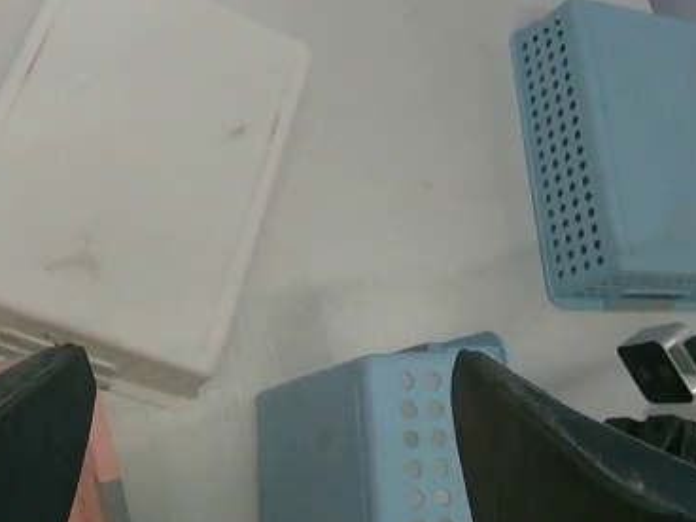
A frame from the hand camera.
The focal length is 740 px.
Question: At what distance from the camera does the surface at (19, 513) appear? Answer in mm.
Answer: Roughly 107 millimetres

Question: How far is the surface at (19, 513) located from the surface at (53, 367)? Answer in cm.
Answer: Roughly 2.5 centimetres

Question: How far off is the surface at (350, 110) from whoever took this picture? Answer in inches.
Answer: Roughly 26.3 inches

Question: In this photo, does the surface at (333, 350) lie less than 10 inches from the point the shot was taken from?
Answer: No

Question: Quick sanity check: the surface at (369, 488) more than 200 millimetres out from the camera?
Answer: Yes

